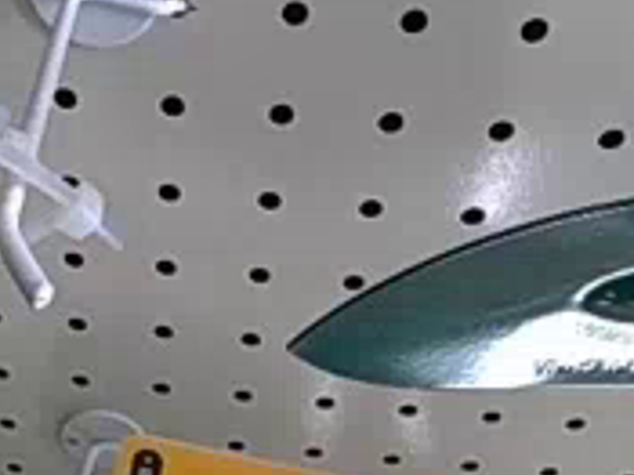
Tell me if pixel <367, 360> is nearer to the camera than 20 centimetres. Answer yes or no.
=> yes
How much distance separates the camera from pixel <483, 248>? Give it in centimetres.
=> Roughly 11.2 centimetres from the viewpoint.
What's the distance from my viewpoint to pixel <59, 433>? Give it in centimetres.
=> Close to 29.2 centimetres.
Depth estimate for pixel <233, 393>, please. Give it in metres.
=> 0.280 metres.
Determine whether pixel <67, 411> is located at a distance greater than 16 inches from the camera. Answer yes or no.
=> no
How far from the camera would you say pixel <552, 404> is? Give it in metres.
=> About 0.289 metres.
